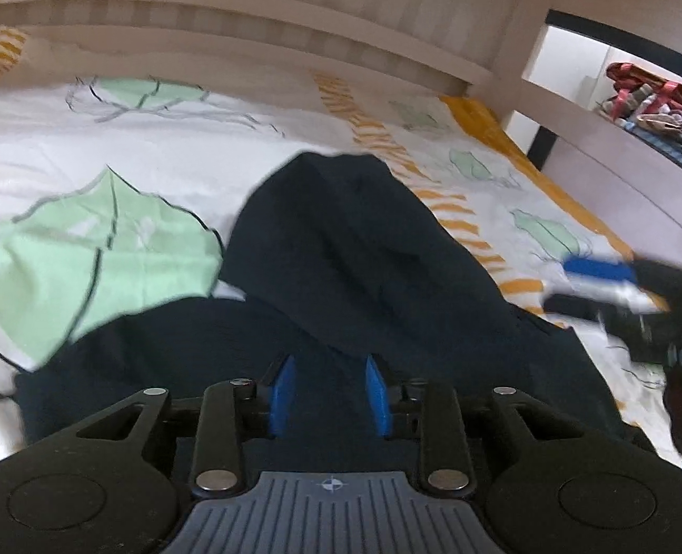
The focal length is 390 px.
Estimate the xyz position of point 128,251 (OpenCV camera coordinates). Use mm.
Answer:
(-165, -20, 272)

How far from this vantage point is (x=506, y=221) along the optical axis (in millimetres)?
575

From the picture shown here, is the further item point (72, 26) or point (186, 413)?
point (72, 26)

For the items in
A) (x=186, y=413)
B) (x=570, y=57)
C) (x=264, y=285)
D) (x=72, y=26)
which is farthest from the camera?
(x=570, y=57)

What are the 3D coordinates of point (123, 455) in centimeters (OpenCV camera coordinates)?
(-4.1, 3.4, 6.1)

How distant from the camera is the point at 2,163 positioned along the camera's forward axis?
291 millimetres

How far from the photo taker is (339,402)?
0.226 m

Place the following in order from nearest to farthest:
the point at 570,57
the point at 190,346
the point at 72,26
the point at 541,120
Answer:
1. the point at 190,346
2. the point at 72,26
3. the point at 541,120
4. the point at 570,57

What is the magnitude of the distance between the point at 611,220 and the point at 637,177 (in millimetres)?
132

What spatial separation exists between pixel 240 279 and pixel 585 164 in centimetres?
95.1

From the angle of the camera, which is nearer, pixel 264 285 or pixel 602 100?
pixel 264 285

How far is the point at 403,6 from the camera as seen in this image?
91.8 cm

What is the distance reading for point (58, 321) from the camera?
0.210 metres

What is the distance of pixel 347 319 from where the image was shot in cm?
25.4

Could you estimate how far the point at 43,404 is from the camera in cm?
15.5

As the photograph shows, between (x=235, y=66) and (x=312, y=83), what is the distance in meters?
0.184

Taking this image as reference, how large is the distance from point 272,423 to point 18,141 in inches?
18.01

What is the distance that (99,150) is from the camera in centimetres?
35.9

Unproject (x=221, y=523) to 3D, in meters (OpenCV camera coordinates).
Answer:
(-0.018, 0.038, 0.049)

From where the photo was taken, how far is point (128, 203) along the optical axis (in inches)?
13.40

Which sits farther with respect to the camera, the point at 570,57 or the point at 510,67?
the point at 570,57

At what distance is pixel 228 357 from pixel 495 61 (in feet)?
4.224

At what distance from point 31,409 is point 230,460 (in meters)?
0.163
